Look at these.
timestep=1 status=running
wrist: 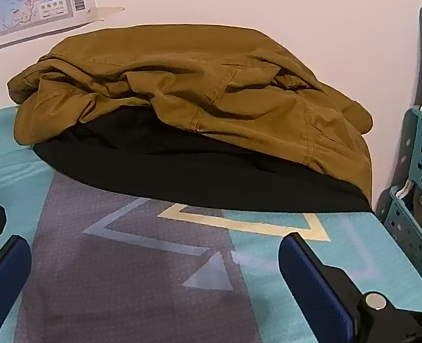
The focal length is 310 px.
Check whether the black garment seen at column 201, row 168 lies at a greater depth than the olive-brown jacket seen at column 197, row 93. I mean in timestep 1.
yes
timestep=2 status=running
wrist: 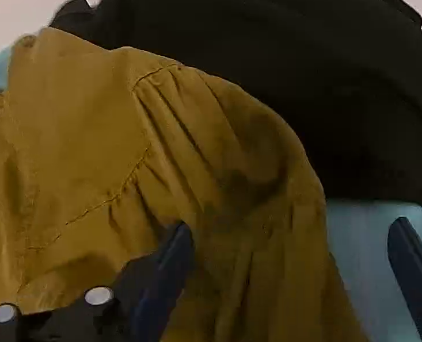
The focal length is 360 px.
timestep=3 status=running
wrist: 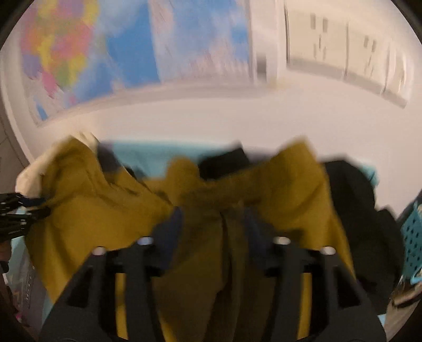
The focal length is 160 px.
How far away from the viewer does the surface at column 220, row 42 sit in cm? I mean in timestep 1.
21.3
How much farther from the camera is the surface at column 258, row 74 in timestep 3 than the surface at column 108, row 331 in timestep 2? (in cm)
11.5
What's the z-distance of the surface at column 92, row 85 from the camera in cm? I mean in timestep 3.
21.3
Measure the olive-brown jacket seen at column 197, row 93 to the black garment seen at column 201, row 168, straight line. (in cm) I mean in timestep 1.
6.1
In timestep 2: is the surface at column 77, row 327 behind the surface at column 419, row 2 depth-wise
no
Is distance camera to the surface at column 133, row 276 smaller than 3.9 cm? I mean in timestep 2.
no
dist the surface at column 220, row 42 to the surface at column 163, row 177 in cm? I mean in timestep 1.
11.2
